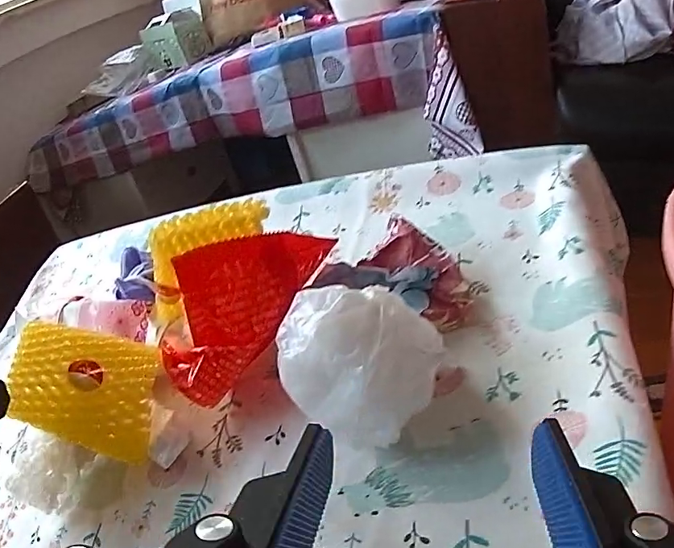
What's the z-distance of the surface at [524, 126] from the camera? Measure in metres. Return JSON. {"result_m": 0.867}
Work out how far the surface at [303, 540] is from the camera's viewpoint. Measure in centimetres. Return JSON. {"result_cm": 8.9}
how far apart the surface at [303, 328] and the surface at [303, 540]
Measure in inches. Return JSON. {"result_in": 3.6}
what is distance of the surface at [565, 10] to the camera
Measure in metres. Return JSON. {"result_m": 0.903}
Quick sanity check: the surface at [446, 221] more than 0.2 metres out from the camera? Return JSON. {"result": true}
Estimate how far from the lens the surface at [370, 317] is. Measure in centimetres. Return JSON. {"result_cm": 17.6}
